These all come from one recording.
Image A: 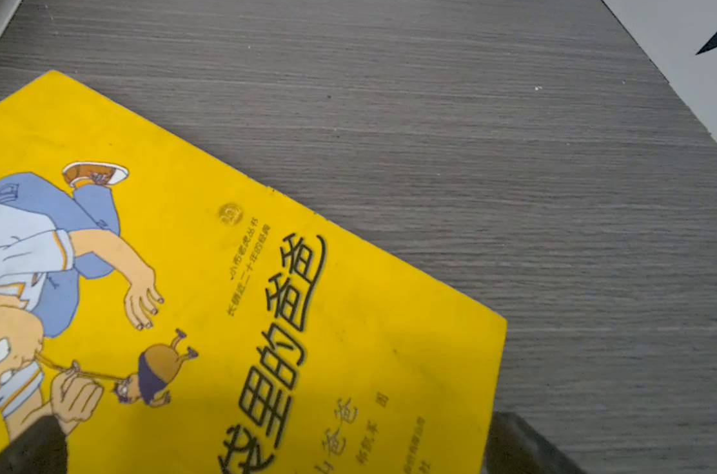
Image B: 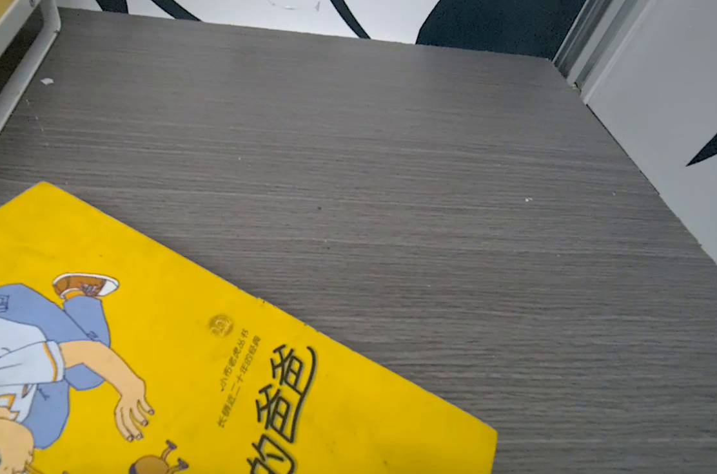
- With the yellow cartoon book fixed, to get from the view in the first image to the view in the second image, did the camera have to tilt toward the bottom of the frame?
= no
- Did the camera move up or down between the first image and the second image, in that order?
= up
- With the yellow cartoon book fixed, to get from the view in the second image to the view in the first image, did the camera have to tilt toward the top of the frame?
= no
